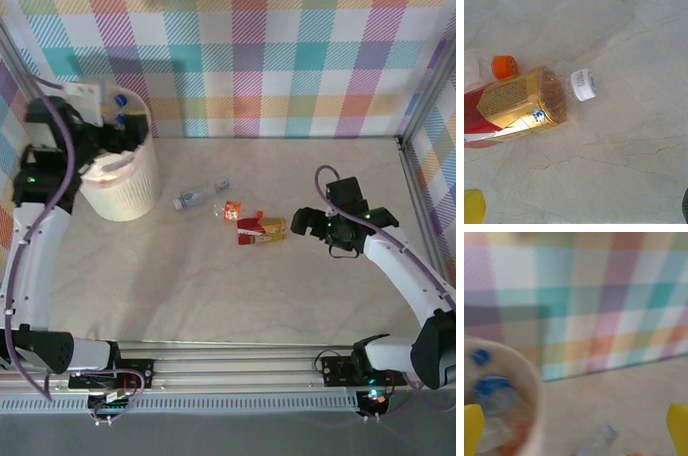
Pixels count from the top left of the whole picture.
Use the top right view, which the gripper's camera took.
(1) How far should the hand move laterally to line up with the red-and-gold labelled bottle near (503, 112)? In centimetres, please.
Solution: left: 7.9 cm
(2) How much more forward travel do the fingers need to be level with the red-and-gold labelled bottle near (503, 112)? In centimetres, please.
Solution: roughly 11.6 cm
